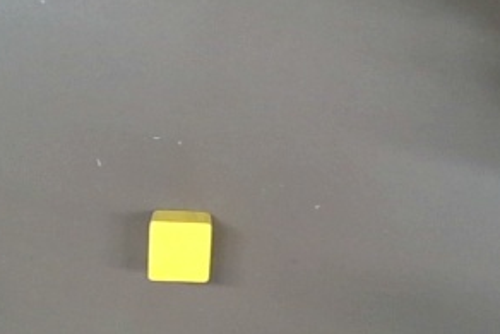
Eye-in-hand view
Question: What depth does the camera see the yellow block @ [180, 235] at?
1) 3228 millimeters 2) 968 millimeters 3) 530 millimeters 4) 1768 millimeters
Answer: 3) 530 millimeters

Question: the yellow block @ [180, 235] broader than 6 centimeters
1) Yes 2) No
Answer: 2) No

